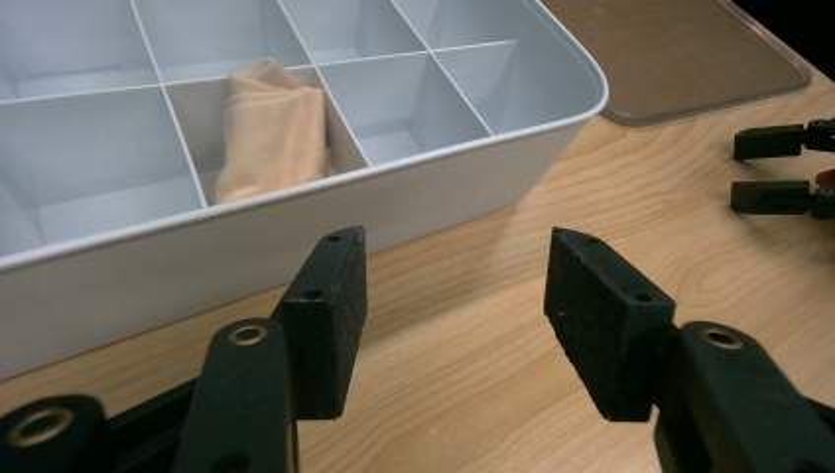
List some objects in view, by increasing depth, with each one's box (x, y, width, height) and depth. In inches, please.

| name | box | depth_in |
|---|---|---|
| beige folded cloth | [215, 59, 116, 144] | 6.9 |
| white compartment organizer | [0, 0, 609, 378] | 8.7 |
| brown plastic tray | [544, 0, 267, 126] | 15.3 |

